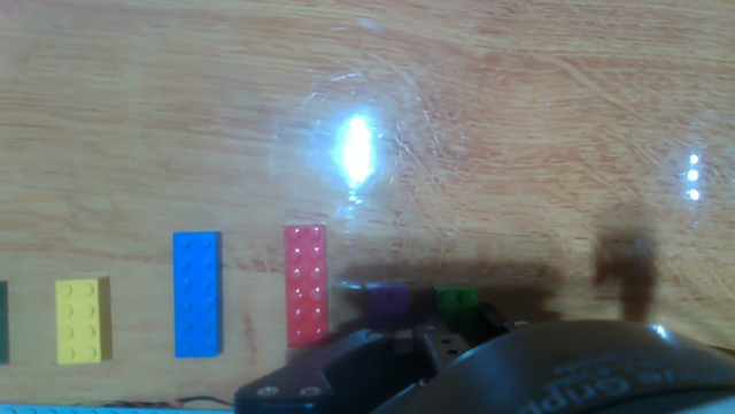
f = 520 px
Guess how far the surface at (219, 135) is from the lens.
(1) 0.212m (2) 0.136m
1
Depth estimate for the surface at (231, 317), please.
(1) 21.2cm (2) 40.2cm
1
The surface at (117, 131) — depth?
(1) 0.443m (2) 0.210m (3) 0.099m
2
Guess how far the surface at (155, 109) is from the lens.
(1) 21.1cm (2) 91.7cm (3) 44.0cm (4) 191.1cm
1
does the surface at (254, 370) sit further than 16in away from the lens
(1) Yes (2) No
2
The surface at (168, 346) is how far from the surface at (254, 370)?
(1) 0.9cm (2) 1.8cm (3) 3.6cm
3
